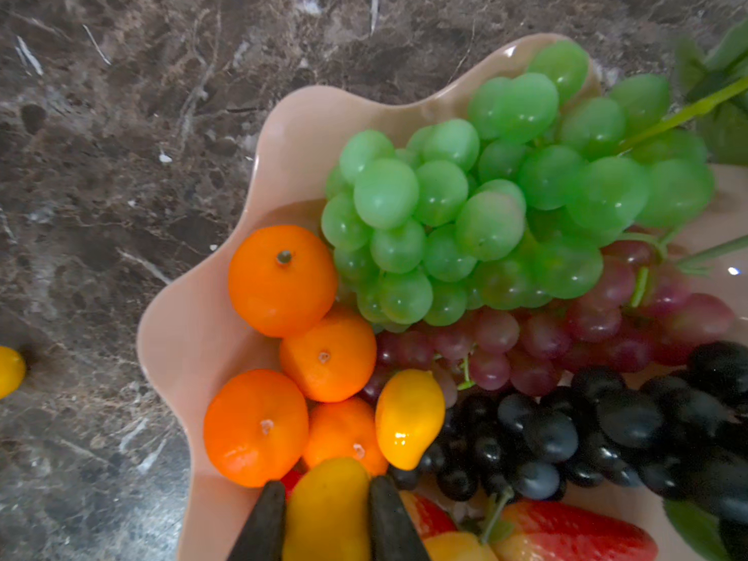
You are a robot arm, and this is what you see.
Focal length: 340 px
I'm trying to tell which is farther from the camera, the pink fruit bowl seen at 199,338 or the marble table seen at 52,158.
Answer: the marble table
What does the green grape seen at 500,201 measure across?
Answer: 1.8 cm
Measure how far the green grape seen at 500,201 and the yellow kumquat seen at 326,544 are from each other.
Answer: 9.3 cm
